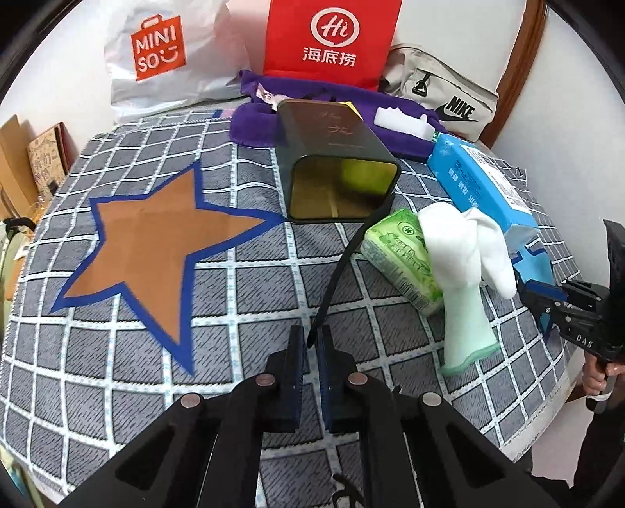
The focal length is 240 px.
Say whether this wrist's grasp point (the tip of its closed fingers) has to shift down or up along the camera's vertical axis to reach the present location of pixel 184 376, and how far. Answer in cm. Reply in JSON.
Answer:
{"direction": "down", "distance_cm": 2.4}

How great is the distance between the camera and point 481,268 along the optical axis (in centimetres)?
13.6

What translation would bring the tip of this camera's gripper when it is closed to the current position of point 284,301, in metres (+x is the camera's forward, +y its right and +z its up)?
(0.016, -0.014, 0.016)

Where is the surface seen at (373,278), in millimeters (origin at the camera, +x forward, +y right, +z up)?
(167, 46, -5)

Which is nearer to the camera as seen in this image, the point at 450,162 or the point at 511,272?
the point at 511,272

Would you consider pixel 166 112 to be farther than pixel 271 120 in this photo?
Yes

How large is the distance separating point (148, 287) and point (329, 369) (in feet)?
0.419

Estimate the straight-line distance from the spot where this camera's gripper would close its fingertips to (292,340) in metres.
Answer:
0.030

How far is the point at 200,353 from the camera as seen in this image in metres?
0.121

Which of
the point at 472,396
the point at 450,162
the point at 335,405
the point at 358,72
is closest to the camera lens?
the point at 335,405

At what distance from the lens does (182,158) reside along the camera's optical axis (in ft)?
0.700

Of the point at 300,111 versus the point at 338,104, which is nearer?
the point at 300,111

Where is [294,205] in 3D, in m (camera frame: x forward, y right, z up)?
(0.172, -0.010, 0.048)

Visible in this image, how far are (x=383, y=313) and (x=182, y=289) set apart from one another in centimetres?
13.2

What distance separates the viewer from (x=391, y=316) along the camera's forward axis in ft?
0.501

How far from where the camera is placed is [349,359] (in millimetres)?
90

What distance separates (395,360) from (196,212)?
0.596 ft

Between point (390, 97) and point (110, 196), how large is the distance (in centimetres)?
49.1

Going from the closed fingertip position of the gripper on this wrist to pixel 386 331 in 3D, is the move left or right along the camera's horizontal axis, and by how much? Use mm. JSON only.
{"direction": "right", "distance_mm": 50}

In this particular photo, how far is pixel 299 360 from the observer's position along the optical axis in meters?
0.087

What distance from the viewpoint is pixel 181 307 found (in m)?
0.132

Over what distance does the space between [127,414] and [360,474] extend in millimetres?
136

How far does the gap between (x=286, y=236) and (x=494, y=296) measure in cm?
20.1

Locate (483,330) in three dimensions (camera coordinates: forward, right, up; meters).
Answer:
(0.143, 0.133, -0.044)

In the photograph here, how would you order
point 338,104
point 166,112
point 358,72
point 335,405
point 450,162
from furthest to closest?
point 358,72
point 166,112
point 450,162
point 338,104
point 335,405

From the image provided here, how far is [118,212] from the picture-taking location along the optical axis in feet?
0.526

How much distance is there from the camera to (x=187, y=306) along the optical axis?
0.134 meters
